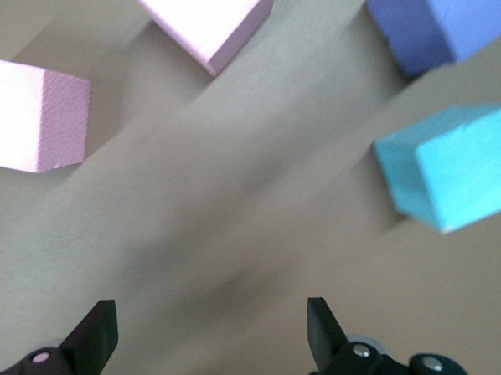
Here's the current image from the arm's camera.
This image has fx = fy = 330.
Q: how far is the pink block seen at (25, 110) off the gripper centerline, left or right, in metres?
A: left: 0.110 m
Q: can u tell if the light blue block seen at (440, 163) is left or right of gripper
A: right
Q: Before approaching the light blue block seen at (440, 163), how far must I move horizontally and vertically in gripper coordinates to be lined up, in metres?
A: right: 0.132 m, up: 0.069 m
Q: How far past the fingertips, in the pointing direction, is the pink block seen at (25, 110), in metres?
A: 0.036 m
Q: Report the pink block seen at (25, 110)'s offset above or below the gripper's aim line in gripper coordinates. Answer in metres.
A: up: 0.100 m
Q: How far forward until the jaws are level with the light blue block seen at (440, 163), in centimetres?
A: 3.1 cm
